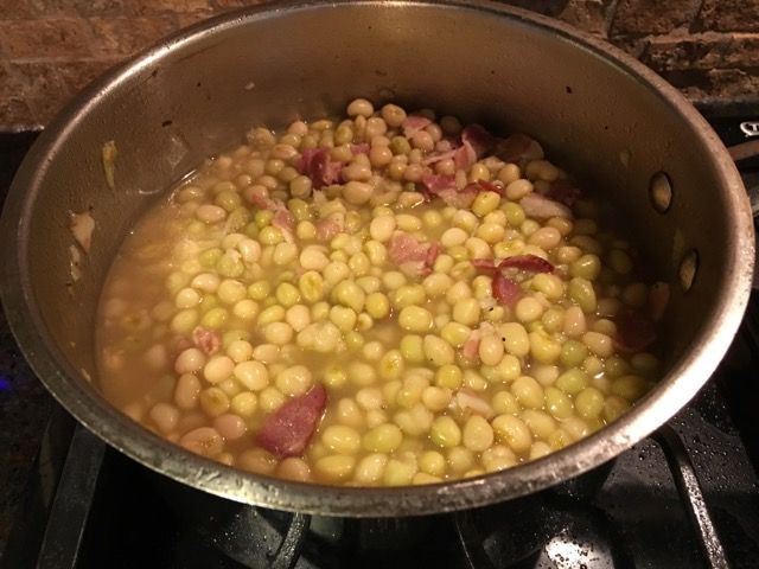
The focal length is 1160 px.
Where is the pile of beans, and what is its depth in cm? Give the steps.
Position in the image: (377, 304)
Endpoints: (102, 308), (662, 304)
Size in pixels = sqrt((662 - 102)**2 + (308 - 304)**2) = 560 px
True size ~ 21.4 cm
Distance = focal length * true size / size in pixels = 1160 * 21.4 / 560 = 44.3 cm
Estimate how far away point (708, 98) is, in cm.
53.7
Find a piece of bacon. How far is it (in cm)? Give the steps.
Position in the image: (293, 423)
Endpoints: (268, 451), (325, 390)
Size in pixels = sqrt((325 - 268)**2 + (451 - 390)**2) = 83 px
True size ~ 2.9 cm
Distance = focal length * true size / size in pixels = 1160 * 2.9 / 83 = 40.5 cm
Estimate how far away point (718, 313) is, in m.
0.35
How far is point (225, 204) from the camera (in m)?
0.48
